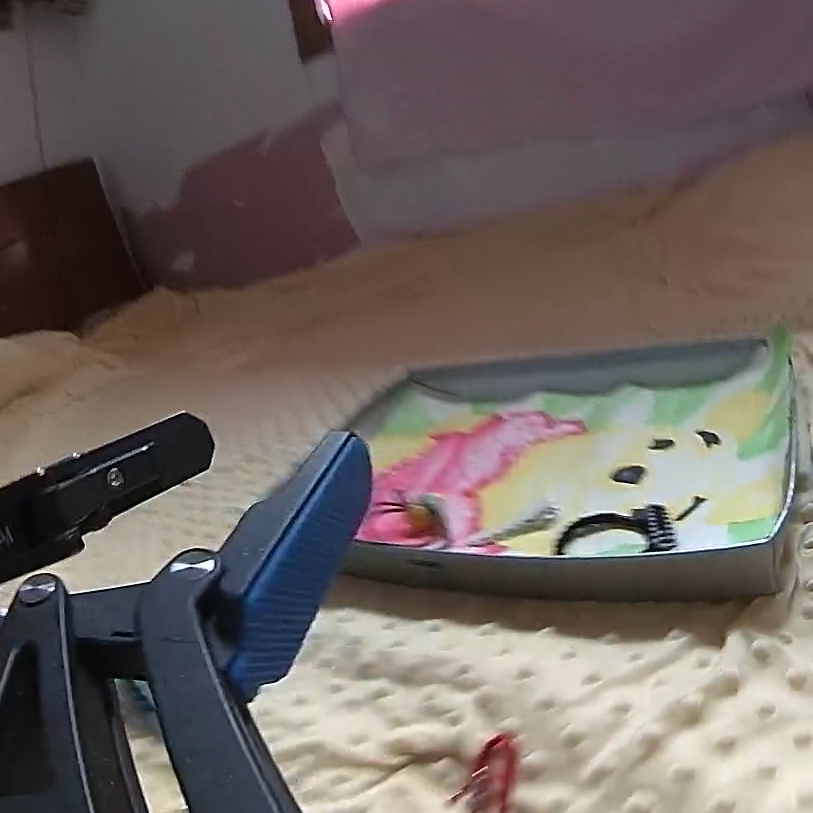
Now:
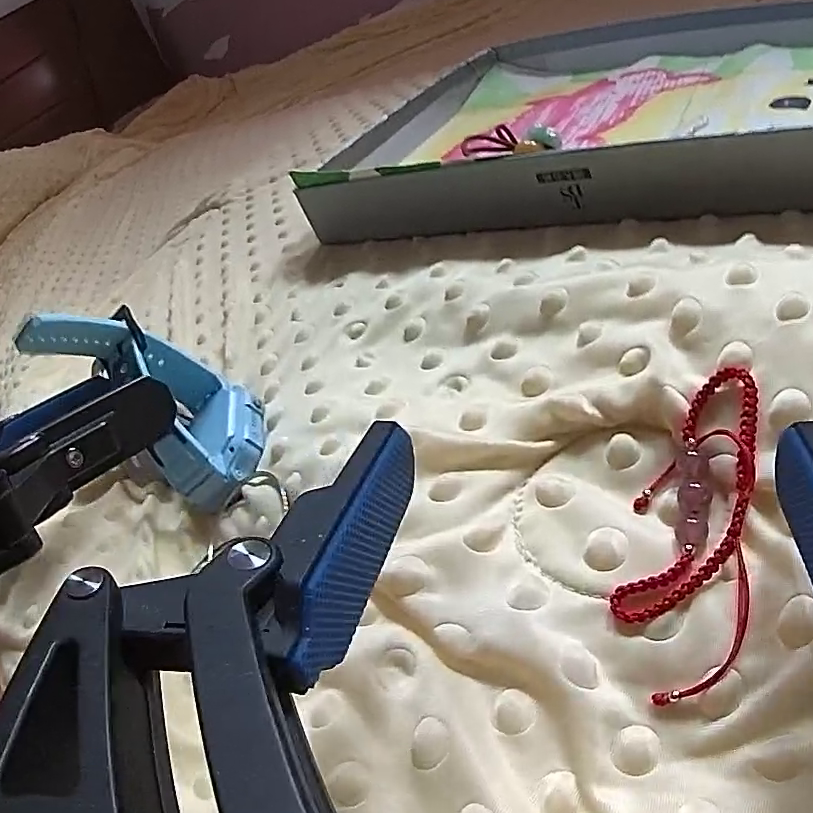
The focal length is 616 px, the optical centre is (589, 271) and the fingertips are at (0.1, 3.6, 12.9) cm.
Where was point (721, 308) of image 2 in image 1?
[508, 694]
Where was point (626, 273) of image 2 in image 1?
[458, 656]
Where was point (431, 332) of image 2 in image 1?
[337, 667]
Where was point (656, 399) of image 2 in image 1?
[463, 743]
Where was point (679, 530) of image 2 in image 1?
out of view
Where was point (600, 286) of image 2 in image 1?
[442, 662]
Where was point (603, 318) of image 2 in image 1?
[441, 684]
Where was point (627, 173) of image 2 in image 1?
[473, 570]
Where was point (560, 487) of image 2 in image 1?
[405, 786]
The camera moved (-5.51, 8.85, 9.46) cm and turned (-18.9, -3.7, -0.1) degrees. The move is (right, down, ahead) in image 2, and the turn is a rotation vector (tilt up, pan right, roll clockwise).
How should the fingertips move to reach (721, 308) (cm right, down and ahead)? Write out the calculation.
In image 1: (508, 694)
Lens distortion: too large to triangulate
Estimated depth ≈ 16.5 cm
Right of the camera = (x - centre x) * depth / focal length = (721 - 589) * 16.5 / 616 = 3.5 cm
Down from the camera = (y - centre y) * depth / focal length = (308 - 271) * 16.5 / 616 = 1.0 cm
From the fingertips = (right, down, depth) - fingertips = (3.5, 1.0, 16.5) - (0.1, 3.6, 12.9) = (3.4, -2.6, 3.6) cm
Between the fingers? no
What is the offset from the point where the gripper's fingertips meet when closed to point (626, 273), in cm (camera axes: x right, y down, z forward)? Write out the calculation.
In image 1: (458, 656)
Lens distortion: too large to triangulate
Estimated depth ≈ 19.3 cm
Right of the camera = (x - centre x) * depth / focal length = (626 - 589) * 19.3 / 616 = 1.2 cm
Down from the camera = (y - centre y) * depth / focal length = (273 - 271) * 19.3 / 616 = 0.1 cm
From the fingertips = (right, down, depth) - fingertips = (1.2, 0.1, 19.3) - (0.1, 3.6, 12.9) = (1.1, -3.5, 6.4) cm
Between the fingers? no
